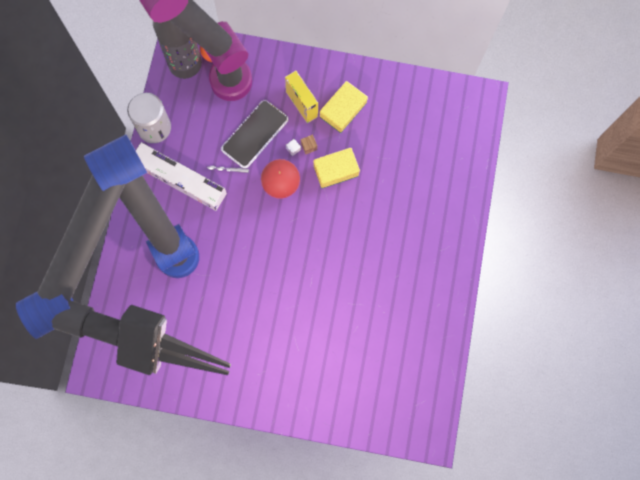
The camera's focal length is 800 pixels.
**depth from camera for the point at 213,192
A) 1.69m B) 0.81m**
A)

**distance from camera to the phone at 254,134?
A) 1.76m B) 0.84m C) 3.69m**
A)

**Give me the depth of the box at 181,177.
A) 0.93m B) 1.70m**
B)

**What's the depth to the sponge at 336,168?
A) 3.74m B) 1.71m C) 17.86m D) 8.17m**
B)

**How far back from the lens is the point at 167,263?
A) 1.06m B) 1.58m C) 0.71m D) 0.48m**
B)

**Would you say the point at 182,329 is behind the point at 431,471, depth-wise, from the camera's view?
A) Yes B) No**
B)

